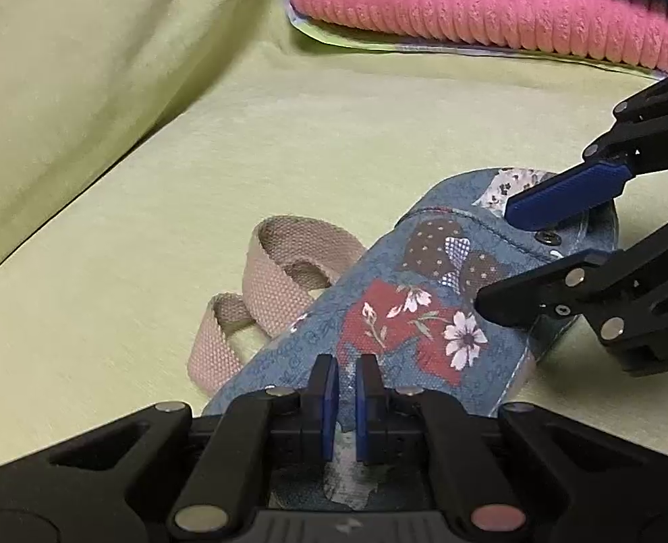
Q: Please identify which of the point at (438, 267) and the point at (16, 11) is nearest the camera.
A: The point at (438, 267) is nearer.
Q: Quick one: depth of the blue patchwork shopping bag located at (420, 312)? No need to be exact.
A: It's roughly 18 cm from the lens.
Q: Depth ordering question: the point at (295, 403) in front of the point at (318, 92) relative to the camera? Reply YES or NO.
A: YES
